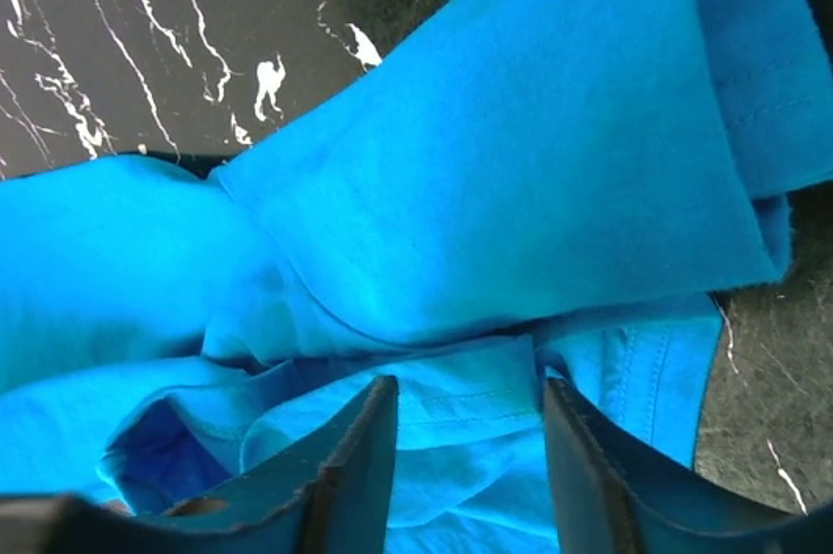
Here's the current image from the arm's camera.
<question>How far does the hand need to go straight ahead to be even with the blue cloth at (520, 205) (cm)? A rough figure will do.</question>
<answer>1cm.</answer>
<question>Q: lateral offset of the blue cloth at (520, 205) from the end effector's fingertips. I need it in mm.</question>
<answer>Right by 10mm.</answer>
